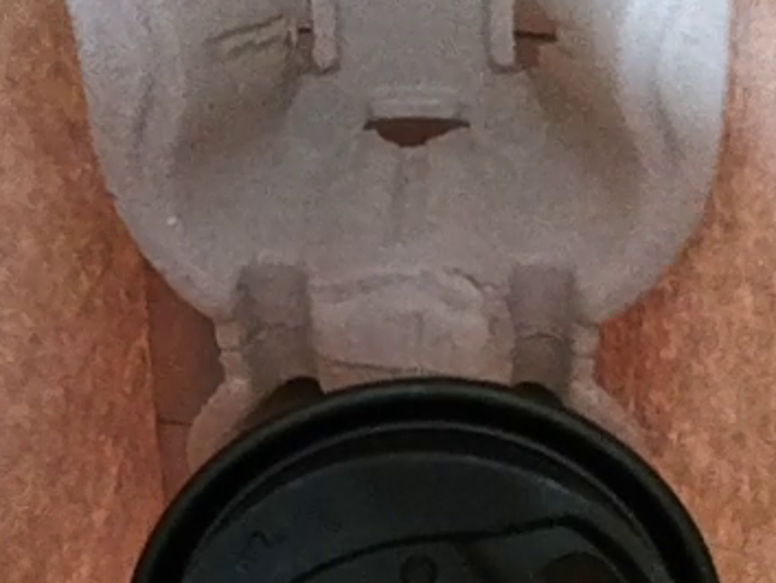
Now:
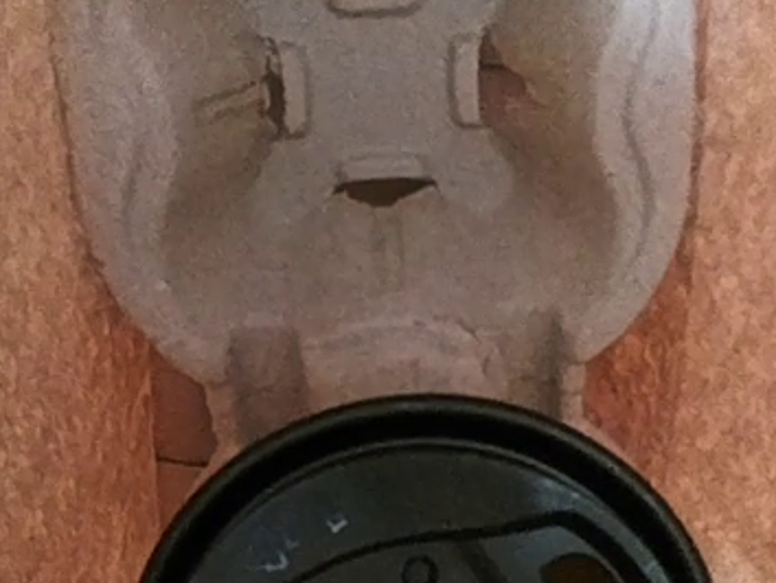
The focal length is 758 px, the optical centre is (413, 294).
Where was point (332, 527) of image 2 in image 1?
moved
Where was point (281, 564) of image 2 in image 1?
moved
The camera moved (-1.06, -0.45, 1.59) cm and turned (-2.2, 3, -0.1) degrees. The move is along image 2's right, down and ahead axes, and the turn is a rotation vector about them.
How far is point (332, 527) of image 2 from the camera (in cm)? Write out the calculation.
Match in image 1: it moved, so can't triangulate
Estimated depth ≈ 8.2 cm
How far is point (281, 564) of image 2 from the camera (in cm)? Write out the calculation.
Match in image 1: it moved, so can't triangulate
Estimated depth ≈ 8.1 cm
